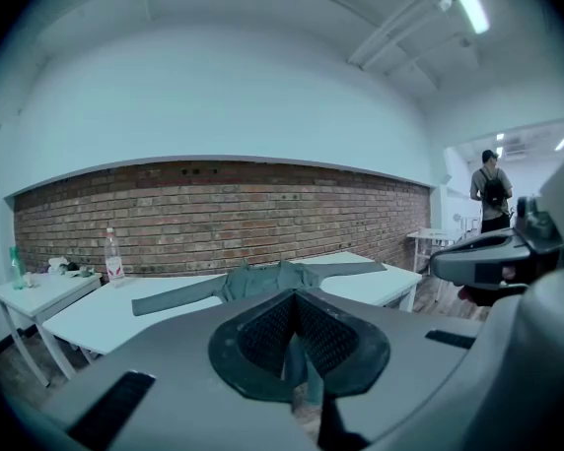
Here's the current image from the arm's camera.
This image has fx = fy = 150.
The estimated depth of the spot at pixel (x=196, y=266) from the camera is 857 mm.
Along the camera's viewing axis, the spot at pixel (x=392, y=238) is 1437 mm out.
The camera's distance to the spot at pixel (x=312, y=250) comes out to 1104 mm.
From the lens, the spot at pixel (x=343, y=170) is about 1177 mm away.
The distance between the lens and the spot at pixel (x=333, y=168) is 1144 mm.
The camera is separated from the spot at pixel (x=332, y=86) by 955 mm.
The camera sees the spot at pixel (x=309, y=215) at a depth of 1084 mm.
